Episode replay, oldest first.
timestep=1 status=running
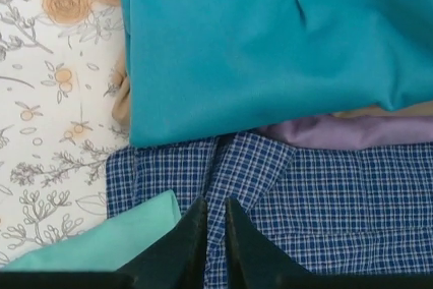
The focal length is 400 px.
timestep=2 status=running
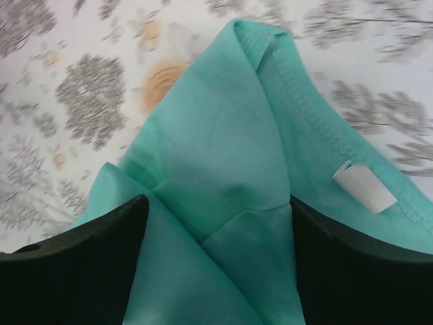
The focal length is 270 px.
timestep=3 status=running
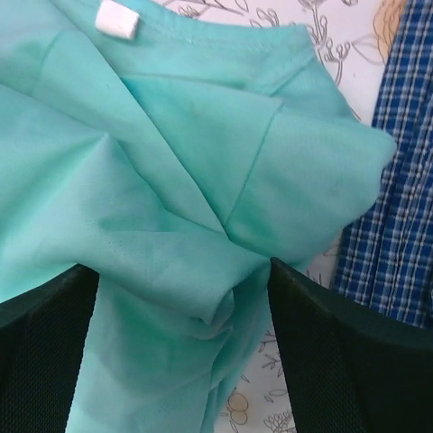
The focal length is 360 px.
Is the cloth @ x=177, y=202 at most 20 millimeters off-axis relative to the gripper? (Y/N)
Y
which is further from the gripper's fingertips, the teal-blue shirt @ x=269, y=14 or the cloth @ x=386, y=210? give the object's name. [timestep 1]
cloth
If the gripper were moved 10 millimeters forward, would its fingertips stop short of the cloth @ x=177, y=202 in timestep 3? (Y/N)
Y
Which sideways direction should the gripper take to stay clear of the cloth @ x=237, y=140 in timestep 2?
left
